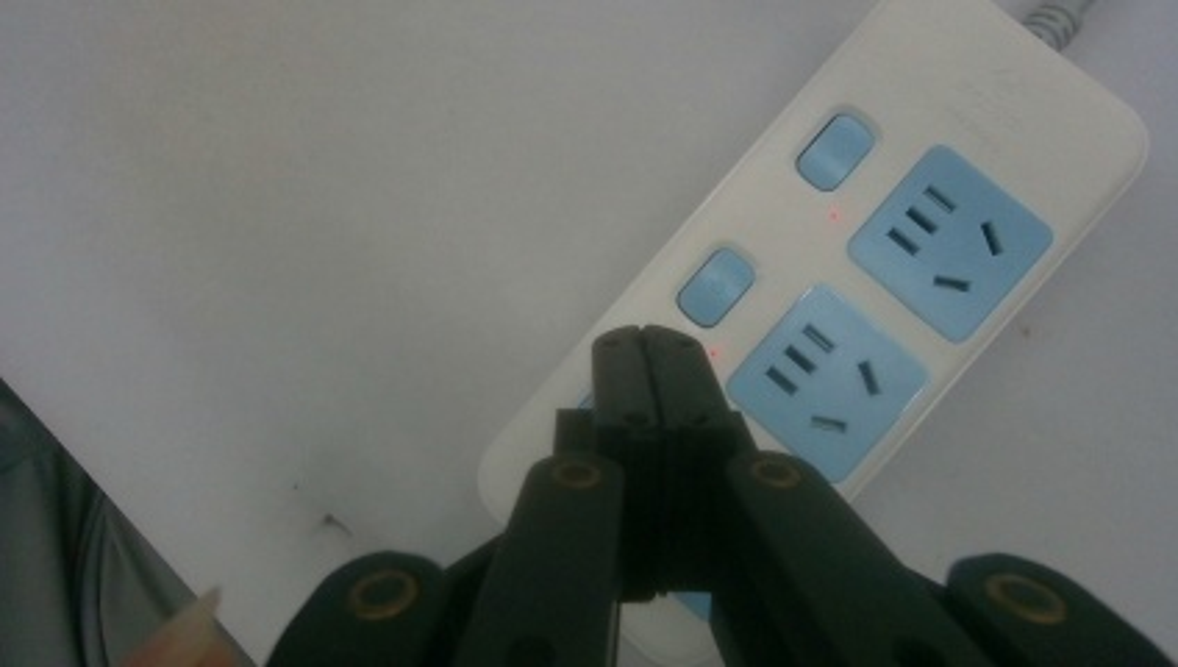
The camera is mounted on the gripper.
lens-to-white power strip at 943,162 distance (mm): 138
